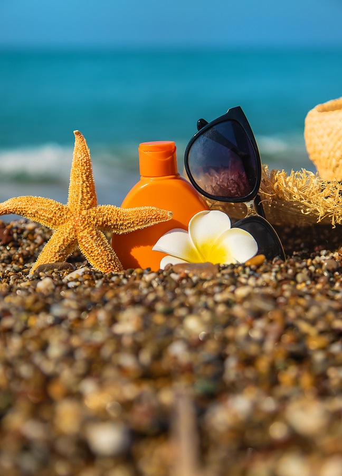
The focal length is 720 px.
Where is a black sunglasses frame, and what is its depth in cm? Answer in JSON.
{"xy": [254, 192], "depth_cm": 60.4}
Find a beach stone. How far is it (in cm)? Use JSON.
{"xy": [196, 268], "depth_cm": 54.1}
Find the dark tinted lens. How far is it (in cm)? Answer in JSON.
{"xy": [224, 161], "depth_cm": 60.1}
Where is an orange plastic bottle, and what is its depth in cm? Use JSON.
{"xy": [160, 197], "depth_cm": 60.3}
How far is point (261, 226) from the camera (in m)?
0.594
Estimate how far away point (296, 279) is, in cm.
50.9
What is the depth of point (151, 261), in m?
0.606
